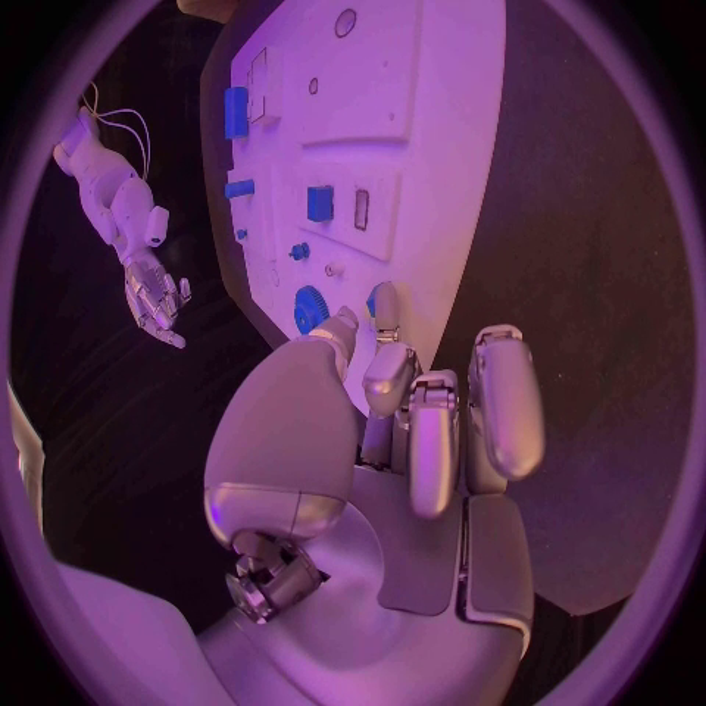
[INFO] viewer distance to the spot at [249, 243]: 11 inches
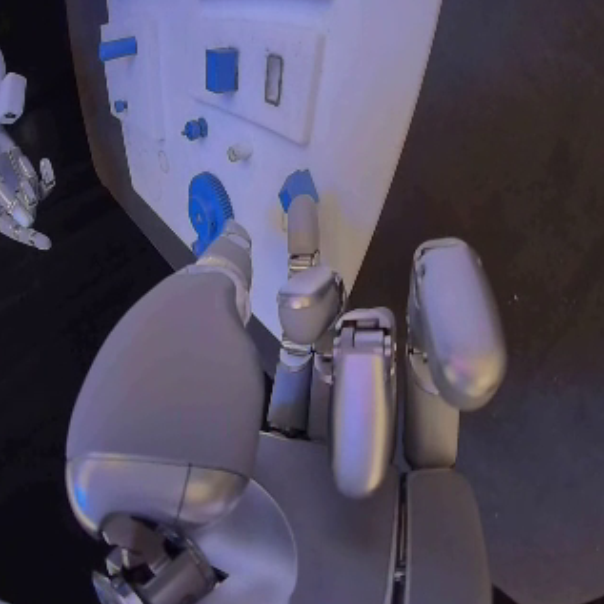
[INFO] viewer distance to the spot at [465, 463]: 7 inches
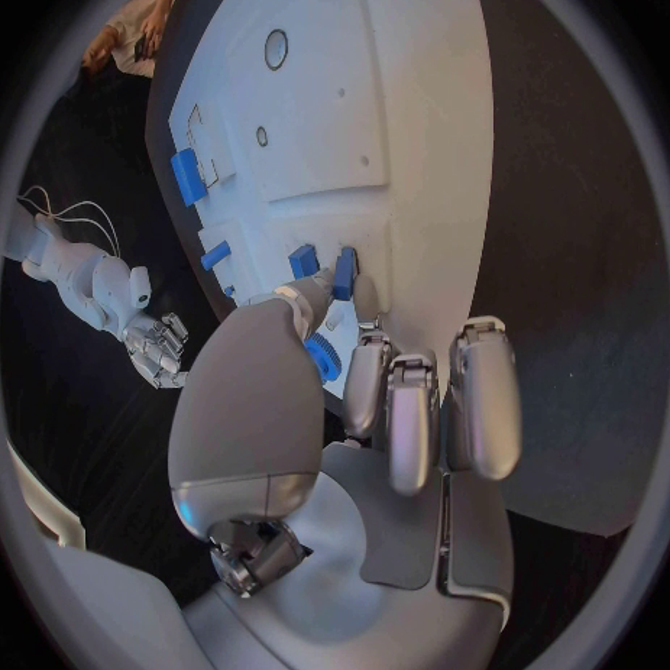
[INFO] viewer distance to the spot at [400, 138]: 3 inches
